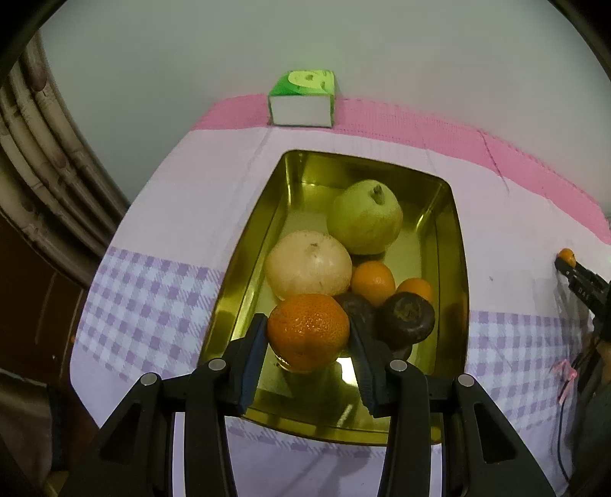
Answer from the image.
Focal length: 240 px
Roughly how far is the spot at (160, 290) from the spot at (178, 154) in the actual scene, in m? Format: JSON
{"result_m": 0.231}

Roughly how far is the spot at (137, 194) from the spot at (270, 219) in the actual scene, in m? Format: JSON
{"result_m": 0.897}

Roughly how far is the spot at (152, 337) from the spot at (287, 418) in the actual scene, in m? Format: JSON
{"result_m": 0.142}

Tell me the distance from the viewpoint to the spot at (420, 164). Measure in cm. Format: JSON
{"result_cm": 27.8}

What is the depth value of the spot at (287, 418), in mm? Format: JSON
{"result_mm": 150}

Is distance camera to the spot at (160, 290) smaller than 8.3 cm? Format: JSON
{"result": false}

